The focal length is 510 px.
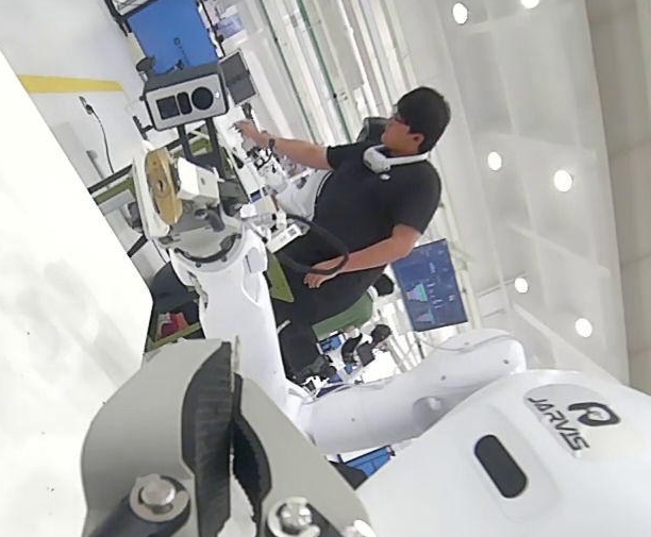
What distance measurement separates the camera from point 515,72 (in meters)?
5.18

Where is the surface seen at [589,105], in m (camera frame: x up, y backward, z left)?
(1.258, -4.682, -2.078)

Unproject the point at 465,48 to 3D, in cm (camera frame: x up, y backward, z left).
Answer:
(206.6, -562.1, -131.0)

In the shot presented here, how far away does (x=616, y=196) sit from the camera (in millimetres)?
4776

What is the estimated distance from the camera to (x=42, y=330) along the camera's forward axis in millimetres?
472

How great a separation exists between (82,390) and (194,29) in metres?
5.40

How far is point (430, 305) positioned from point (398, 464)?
492.1 cm

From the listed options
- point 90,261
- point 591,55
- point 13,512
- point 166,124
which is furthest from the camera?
point 591,55

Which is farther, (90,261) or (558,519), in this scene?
(90,261)

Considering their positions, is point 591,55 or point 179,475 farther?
point 591,55

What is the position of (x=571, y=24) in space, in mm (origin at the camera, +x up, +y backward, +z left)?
(1807, -4529, -1840)

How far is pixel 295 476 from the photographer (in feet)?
0.31

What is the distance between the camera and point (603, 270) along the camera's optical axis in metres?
5.17

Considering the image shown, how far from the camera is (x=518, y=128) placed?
536.9cm

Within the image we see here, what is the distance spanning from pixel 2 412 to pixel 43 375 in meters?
0.08

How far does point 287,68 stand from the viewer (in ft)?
19.73

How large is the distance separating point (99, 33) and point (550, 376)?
5285 millimetres

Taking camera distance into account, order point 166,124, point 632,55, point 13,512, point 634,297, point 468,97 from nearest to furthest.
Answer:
point 13,512
point 166,124
point 632,55
point 634,297
point 468,97

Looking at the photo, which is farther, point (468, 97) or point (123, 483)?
point (468, 97)

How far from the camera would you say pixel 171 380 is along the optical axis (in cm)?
10.3

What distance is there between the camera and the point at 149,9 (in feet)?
17.12

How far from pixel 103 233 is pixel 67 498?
1.604 ft

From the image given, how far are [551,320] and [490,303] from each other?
2.214 ft
